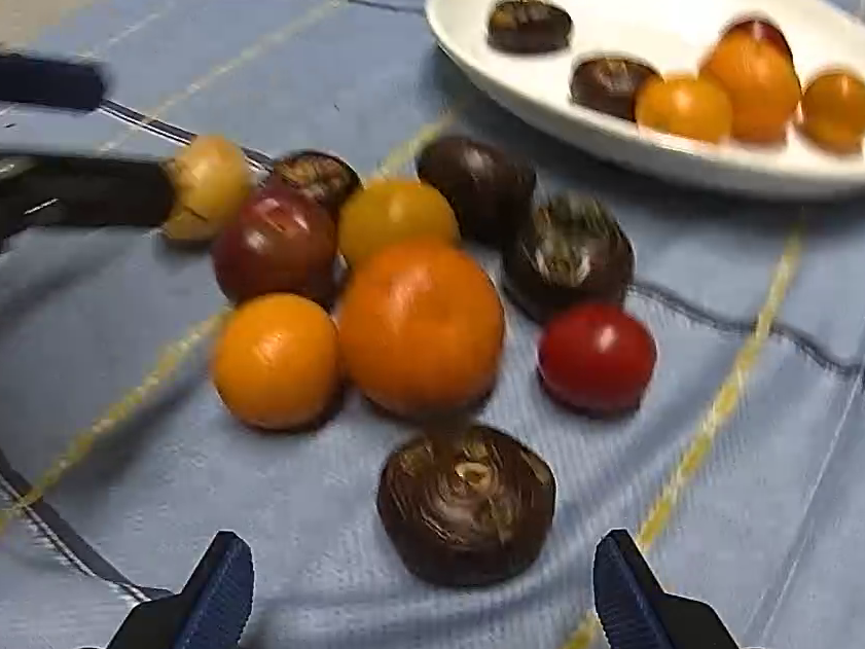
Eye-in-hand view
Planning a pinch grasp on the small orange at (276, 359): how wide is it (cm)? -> 3.5 cm
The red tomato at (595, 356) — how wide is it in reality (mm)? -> 32 mm
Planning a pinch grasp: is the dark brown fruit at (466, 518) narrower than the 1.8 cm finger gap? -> no
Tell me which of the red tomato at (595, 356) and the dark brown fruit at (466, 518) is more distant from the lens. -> the red tomato
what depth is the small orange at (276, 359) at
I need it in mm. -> 159 mm
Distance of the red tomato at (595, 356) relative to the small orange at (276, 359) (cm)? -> 8.1 cm
